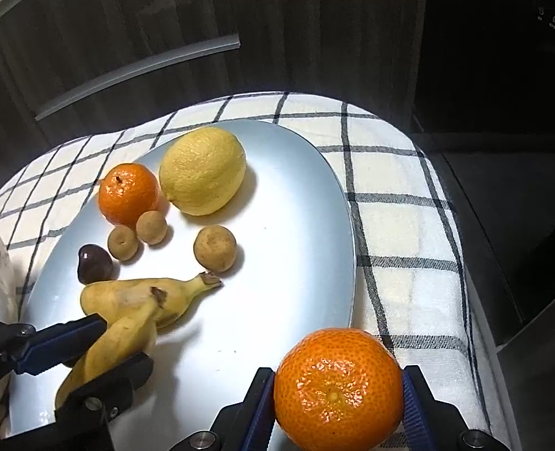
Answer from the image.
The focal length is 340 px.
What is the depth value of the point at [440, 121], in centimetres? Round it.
Roughly 66 cm.

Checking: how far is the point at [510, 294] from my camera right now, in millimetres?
Maybe 445 mm.

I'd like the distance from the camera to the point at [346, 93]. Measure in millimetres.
799 mm.

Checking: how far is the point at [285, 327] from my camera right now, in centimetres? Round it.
Around 17 cm.

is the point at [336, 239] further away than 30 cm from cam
No.

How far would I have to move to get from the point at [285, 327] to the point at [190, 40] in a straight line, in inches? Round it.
My estimate is 28 in.

